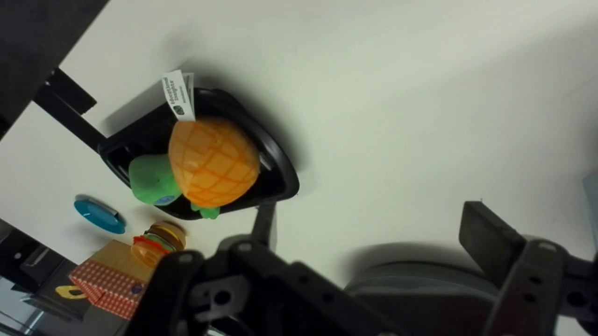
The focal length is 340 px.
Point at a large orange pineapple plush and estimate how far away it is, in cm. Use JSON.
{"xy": [212, 152], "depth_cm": 28.6}
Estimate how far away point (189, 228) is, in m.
0.570
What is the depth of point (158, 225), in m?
0.542
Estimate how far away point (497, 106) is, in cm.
25.8
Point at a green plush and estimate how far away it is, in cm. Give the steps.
Location: (154, 187)
Endpoints: (143, 155), (162, 205)
Size in pixels = √((162 - 143)² + (205 - 155)²) = 53 px
Physical size ≈ 6.2 cm
Distance from the camera = focal length · physical size / size in pixels = 340 · 6.2 / 53 = 39.8 cm
